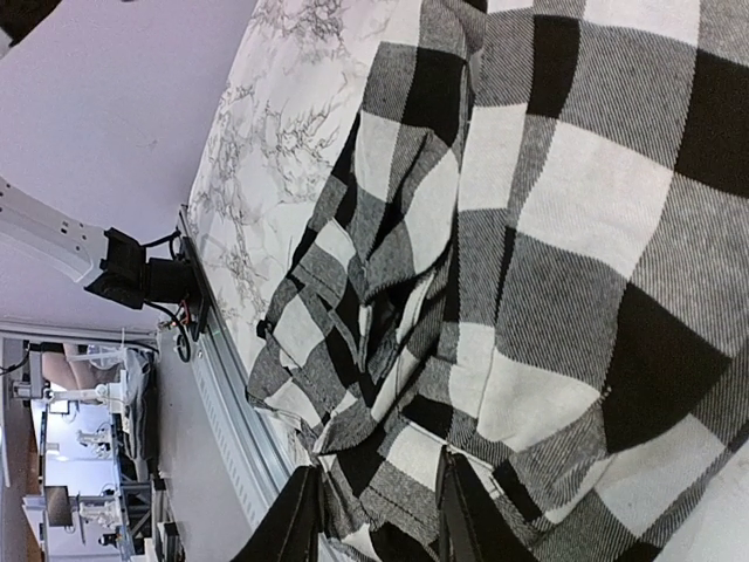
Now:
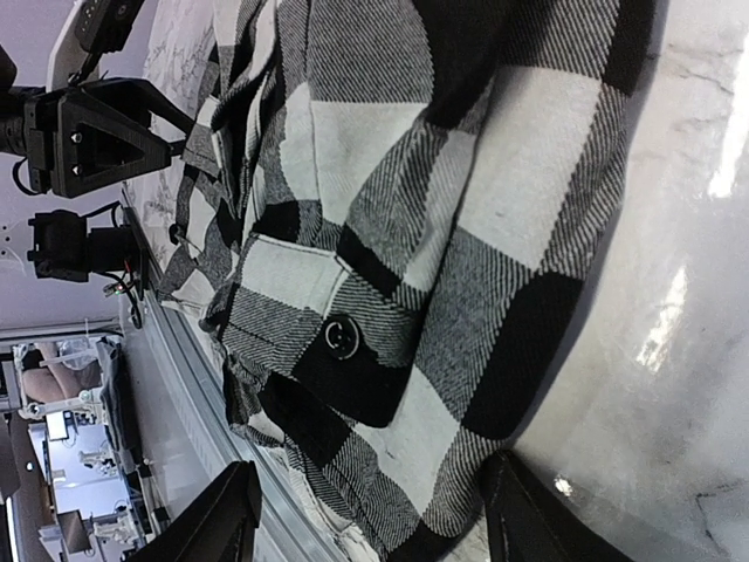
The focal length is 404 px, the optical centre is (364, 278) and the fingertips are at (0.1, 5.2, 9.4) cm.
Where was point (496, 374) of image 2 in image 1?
out of view
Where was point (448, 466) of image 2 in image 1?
out of view
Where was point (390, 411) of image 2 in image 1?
out of view
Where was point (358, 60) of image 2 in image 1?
[548, 330]
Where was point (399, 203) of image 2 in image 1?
[563, 479]
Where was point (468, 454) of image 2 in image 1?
out of view
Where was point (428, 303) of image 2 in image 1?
[555, 528]
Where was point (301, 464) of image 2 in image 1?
out of view
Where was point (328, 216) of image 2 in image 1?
[481, 432]
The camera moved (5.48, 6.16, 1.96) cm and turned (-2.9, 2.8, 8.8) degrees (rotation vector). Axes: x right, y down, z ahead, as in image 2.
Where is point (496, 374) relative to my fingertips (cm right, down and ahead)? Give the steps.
Same point in image 1: out of view, so can't triangulate
Estimated depth ≈ 8.1 cm
Right of the camera ≈ 2.8 cm
Down from the camera ≈ 2.0 cm
Offset = (right, down, depth) − fingertips = (2.8, 2.0, 8.1) − (0.1, 5.2, 9.4) = (2.7, -3.2, -1.3) cm
Would the fingertips close on that exact spot? no
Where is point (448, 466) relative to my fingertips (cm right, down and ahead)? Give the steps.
Same point in image 1: out of view, so can't triangulate
Estimated depth ≈ 9.0 cm
Right of the camera ≈ 2.1 cm
Down from the camera ≈ 4.6 cm
Offset = (right, down, depth) − fingertips = (2.1, 4.6, 9.0) − (0.1, 5.2, 9.4) = (2.0, -0.6, -0.4) cm
Would the fingertips close on that exact spot? yes
